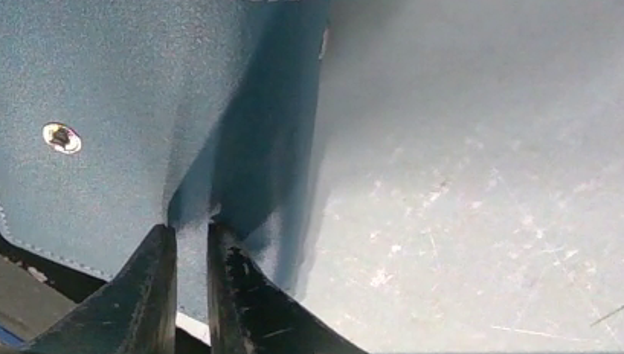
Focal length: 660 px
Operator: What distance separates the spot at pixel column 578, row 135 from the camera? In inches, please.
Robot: Measured from the camera, the spot at pixel column 578, row 135 is 4.5 in away.
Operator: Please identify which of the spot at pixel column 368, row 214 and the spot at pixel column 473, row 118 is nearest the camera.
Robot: Of the spot at pixel column 368, row 214 and the spot at pixel column 473, row 118, the one in front from the camera's view is the spot at pixel column 473, row 118.
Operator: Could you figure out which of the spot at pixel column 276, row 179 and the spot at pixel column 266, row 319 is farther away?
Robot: Comparing how far the spot at pixel column 276, row 179 and the spot at pixel column 266, row 319 are from the camera, the farther is the spot at pixel column 276, row 179.
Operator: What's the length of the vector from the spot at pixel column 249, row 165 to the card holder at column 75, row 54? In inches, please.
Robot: The 3D distance between the spot at pixel column 249, row 165 and the card holder at column 75, row 54 comes to 1.5 in.
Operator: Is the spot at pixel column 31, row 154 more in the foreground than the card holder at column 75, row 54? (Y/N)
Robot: N
